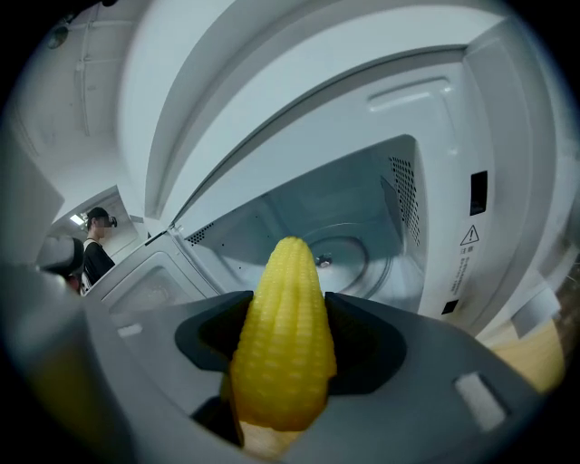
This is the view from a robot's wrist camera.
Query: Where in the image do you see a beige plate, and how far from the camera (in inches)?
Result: No beige plate in view.
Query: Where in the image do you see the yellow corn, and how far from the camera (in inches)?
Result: (x=283, y=335), 2 inches
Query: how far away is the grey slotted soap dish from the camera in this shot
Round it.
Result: Not in view.
